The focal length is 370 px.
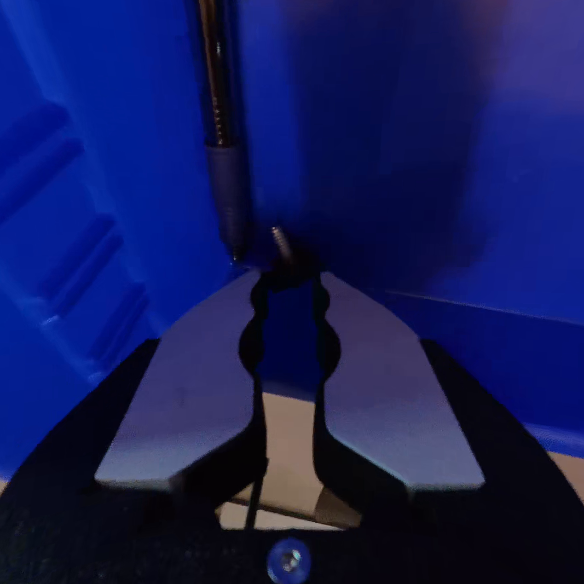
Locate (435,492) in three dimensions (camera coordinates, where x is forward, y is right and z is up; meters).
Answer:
(0.060, 0.024, -0.034)

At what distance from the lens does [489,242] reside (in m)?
0.129

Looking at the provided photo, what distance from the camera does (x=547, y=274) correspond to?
0.134 meters

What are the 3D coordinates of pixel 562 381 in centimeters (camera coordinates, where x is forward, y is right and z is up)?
(13.5, 9.9, -3.4)

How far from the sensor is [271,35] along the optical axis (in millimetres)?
96

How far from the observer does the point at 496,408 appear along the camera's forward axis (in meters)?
0.074

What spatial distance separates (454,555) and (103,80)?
9.8cm

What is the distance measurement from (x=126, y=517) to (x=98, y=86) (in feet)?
0.250

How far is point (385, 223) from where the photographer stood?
13.1 cm

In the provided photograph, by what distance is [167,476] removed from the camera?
0.202 feet

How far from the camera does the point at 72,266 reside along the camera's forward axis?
0.077 m

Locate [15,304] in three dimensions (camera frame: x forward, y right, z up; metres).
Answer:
(0.066, -0.050, -0.003)

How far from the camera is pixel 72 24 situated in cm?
6.4

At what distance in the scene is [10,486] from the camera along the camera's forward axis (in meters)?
0.060
